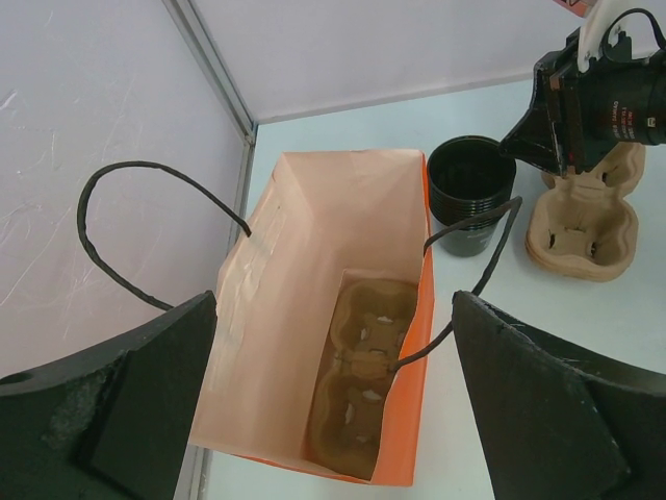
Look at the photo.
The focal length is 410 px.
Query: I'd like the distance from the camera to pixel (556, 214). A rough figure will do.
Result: It's 48 centimetres away.
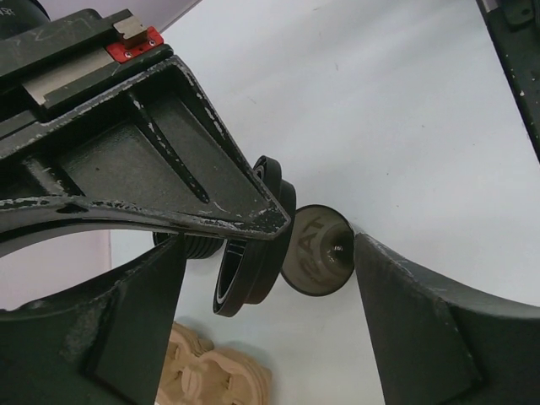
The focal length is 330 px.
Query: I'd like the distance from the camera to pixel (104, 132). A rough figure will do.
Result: It's 12 centimetres away.
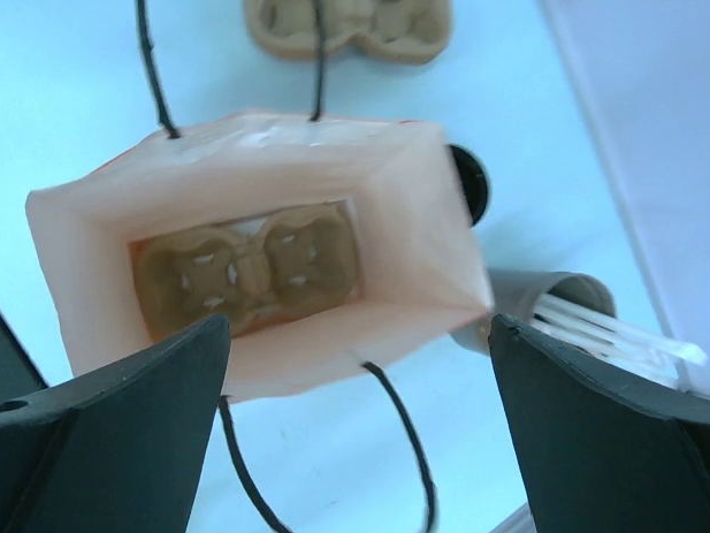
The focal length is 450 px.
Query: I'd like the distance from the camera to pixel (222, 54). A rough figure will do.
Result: It's 46 centimetres away.
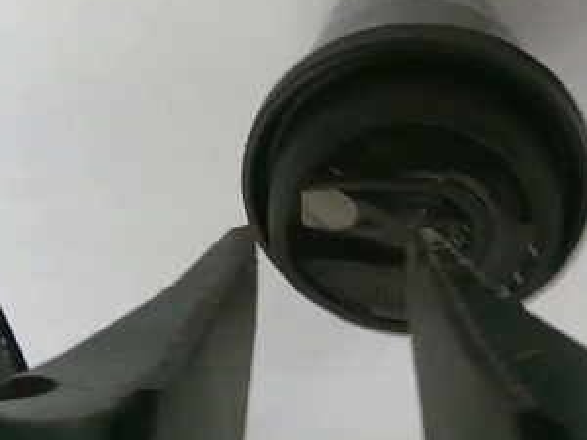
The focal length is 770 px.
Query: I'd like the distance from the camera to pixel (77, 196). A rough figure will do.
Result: It's 33 centimetres away.
